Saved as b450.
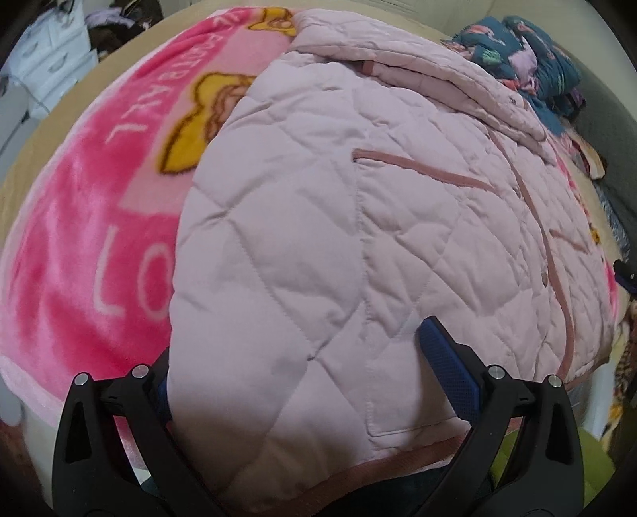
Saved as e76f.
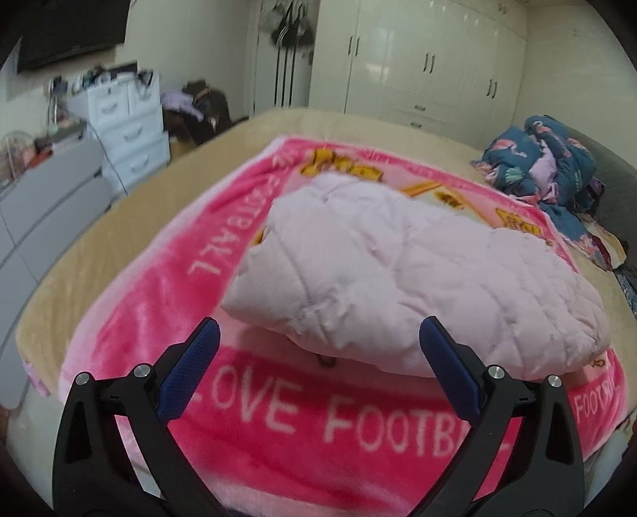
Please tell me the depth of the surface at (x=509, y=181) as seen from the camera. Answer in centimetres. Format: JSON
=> {"value_cm": 76.0}
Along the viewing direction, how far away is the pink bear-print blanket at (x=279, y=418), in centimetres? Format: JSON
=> {"value_cm": 18.2}
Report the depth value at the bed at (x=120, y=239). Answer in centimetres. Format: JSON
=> {"value_cm": 33.9}
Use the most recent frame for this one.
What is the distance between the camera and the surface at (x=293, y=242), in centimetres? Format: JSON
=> {"value_cm": 19.2}
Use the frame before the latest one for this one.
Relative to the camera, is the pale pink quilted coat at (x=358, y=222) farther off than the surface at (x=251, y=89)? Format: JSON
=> {"value": false}
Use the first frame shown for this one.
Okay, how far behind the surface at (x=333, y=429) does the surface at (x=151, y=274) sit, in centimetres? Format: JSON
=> {"value_cm": 3.8}
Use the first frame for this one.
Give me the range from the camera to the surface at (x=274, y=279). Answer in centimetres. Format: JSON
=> {"value_cm": 9.5}
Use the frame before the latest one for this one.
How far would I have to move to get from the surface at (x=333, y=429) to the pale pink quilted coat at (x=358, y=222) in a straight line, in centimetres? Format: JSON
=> {"value_cm": 9.6}
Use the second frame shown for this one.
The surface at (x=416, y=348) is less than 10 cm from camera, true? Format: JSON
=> {"value": false}
